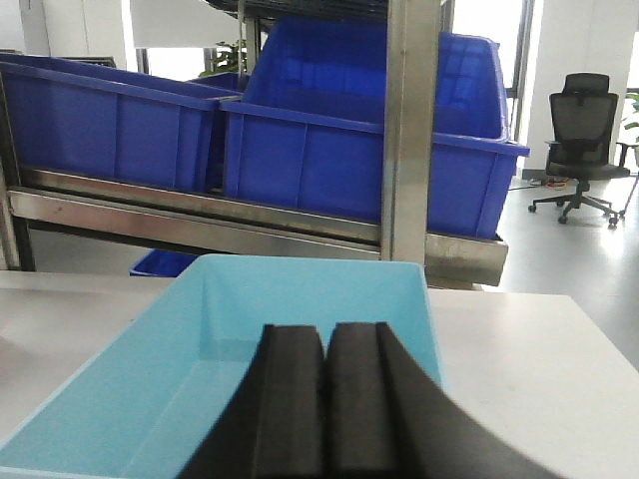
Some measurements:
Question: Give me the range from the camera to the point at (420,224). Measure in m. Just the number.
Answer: 0.68

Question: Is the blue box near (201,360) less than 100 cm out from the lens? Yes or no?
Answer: yes

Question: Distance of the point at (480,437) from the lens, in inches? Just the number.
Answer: 3

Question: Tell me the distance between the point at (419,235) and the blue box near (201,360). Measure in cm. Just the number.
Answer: 33

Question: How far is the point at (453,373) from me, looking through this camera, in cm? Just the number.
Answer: 53

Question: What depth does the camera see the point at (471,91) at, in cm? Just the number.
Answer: 100

